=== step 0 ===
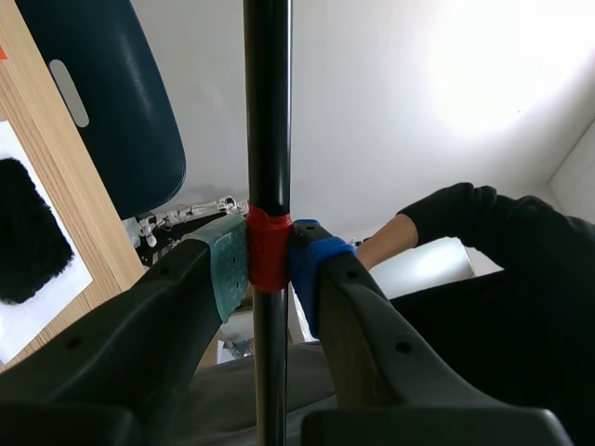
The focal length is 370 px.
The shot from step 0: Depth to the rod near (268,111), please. About 103 millimeters.
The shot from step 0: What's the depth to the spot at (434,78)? Looks like 1551 millimeters.
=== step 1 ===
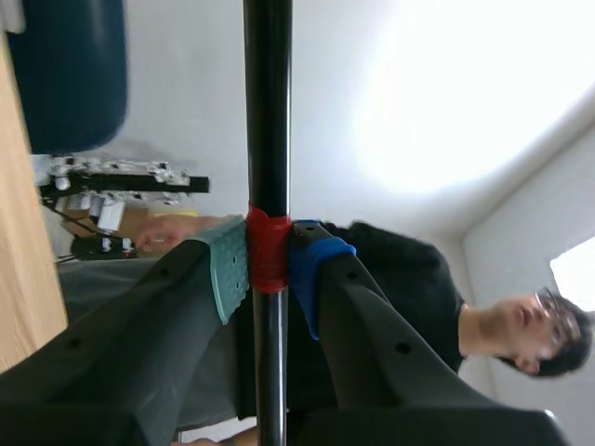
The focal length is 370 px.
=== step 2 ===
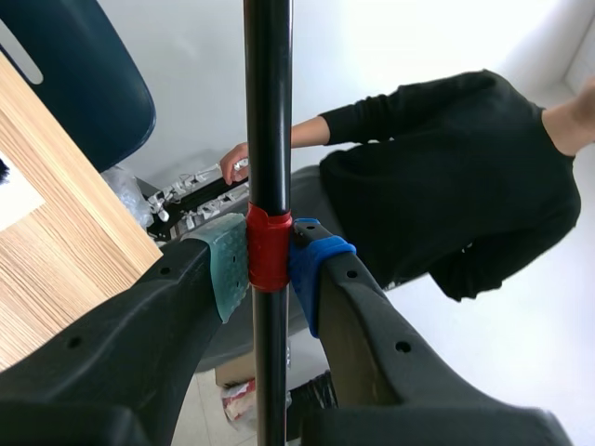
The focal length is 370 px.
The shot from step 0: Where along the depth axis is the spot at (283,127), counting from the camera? I'd estimate 106 millimeters.
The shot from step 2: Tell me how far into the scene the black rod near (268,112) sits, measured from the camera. Approximately 102 millimeters.
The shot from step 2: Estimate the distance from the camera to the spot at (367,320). Around 71 millimeters.
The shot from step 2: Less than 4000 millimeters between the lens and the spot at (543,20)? Yes
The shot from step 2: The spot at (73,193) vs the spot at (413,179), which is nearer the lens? the spot at (73,193)
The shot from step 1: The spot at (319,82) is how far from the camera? Roughly 1467 millimeters.
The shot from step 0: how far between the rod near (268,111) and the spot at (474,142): Roughly 2076 millimeters.
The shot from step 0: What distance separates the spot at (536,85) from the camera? 1672 millimeters.
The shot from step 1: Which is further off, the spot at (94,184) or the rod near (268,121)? The spot at (94,184) is farther.
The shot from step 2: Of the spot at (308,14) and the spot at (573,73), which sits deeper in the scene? The spot at (573,73).
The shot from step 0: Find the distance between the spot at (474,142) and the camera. 1924 millimeters or so.
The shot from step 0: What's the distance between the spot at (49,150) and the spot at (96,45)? Close to 223 millimeters.
